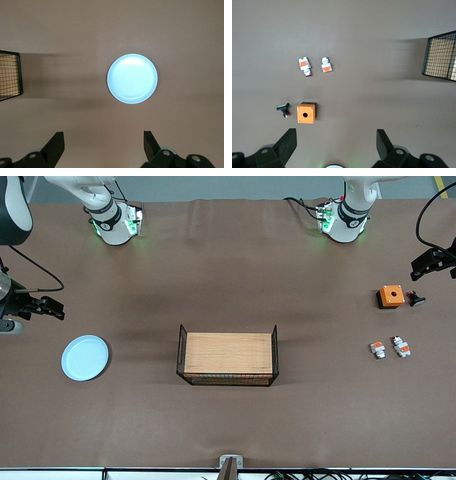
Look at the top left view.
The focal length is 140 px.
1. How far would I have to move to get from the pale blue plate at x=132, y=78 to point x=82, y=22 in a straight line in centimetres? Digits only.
27.4
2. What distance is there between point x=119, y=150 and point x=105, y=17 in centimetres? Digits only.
52.0
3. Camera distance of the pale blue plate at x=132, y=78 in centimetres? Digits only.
51.0
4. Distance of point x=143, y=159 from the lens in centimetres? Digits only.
56.2
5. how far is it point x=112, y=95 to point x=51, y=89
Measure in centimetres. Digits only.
23.6
